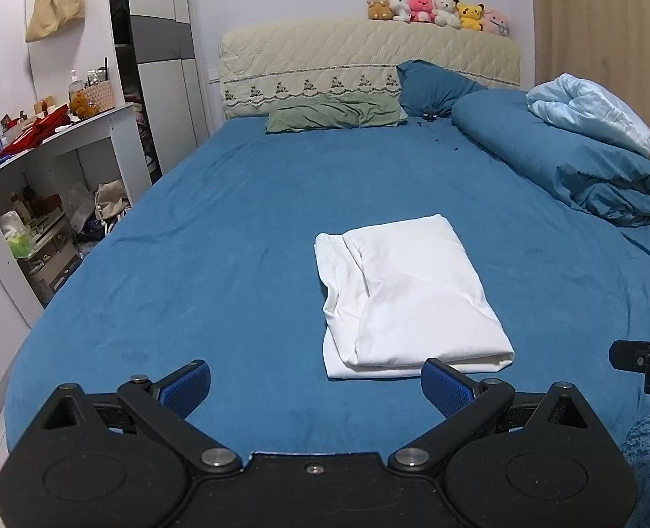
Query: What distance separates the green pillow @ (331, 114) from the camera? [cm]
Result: 141.4 centimeters
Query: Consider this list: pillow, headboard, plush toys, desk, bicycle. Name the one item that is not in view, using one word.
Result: Bicycle
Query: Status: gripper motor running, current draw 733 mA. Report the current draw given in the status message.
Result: The current draw is 733 mA.
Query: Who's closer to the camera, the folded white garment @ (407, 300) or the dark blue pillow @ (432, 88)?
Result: the folded white garment
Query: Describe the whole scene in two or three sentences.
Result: A bedroom is seen from behind a black gripper with blue pads, facing a bed with a blue sheet. A folded white cloth lies on the bed, with pillows and bunched bedding nearer the headboard. Plush toys sit behind the headboard, and a cluttered white desk stands on the left.
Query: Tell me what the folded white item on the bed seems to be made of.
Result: It seems to be made of soft fabric.
